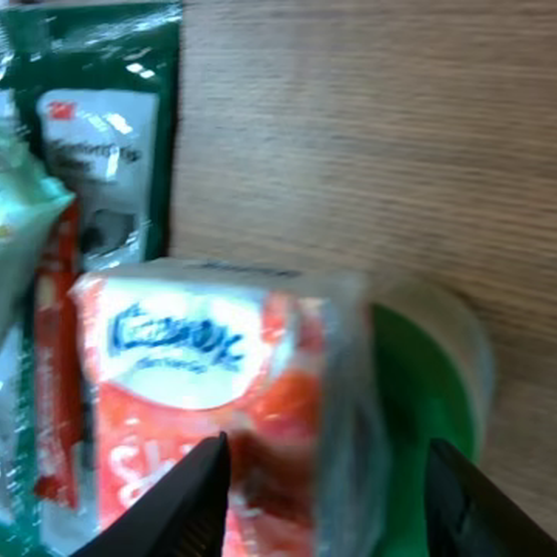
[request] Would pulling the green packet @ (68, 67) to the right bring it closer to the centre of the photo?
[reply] yes
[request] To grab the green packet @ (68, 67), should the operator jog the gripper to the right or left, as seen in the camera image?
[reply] left
